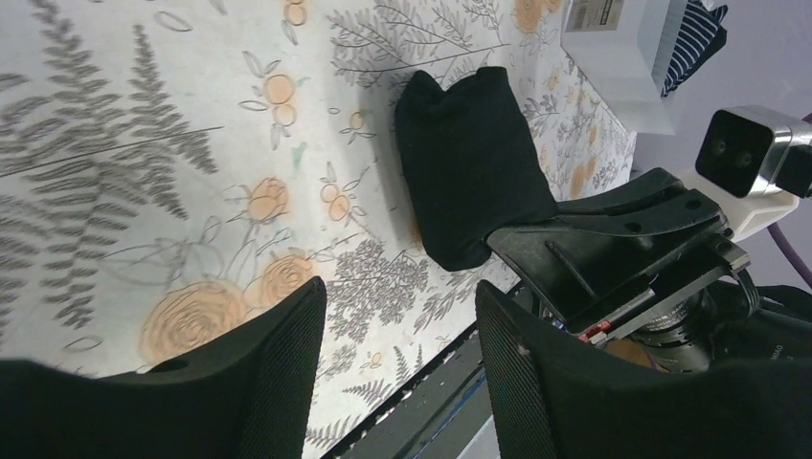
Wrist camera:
How close are the fingertips to the black cloth at (472,172), distance-wise?
Approximately 74 mm.

